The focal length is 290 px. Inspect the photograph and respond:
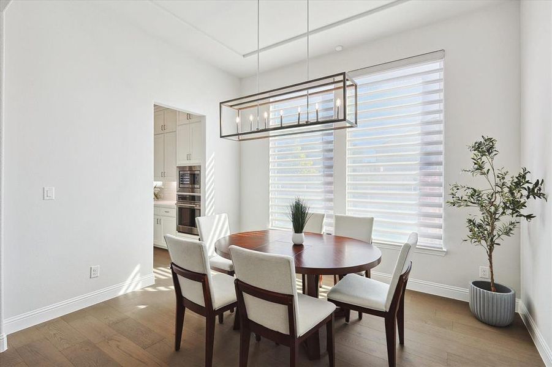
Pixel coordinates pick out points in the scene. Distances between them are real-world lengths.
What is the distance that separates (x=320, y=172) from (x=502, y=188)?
2068 millimetres

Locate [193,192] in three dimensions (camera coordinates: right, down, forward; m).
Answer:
(-1.33, 0.15, 4.62)

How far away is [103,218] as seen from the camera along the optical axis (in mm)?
3043

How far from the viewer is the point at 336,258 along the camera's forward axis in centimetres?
207

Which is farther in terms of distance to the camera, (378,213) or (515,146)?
(378,213)

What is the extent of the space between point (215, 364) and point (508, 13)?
4.11m

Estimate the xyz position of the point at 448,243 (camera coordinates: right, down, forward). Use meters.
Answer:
(1.90, 0.67, 3.15)

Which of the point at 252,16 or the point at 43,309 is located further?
the point at 252,16

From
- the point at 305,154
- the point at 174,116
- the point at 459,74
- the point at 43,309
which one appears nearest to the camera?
the point at 43,309

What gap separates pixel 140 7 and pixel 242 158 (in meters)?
2.52

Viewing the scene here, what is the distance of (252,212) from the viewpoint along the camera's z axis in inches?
186

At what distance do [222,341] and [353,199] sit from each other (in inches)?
91.2

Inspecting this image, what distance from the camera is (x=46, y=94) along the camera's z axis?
2.60m

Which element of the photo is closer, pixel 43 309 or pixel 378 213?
pixel 43 309

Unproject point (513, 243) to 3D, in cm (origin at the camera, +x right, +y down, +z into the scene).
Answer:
(235, 59, 282)

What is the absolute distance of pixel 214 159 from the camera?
14.5 feet

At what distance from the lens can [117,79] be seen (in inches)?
124

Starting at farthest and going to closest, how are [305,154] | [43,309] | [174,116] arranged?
[174,116]
[305,154]
[43,309]

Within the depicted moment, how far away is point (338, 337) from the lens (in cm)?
233

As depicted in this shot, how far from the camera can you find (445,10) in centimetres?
298

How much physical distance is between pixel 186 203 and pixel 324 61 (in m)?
3.09

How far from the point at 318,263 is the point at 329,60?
3.05m

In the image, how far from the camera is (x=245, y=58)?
4117 millimetres
